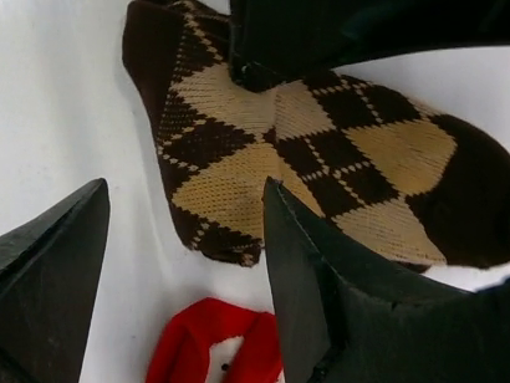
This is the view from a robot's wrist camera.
### Side offset from my fingertips to the fabric at column 214, row 377? (Unit: millimeters) Positive means right.
11

### What advance is still needed to bring the fingertips level with the brown-tan argyle sock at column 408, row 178? (Unit: millimeters)
33

### In order to align with the brown-tan argyle sock, should the arm translate left or right?
right

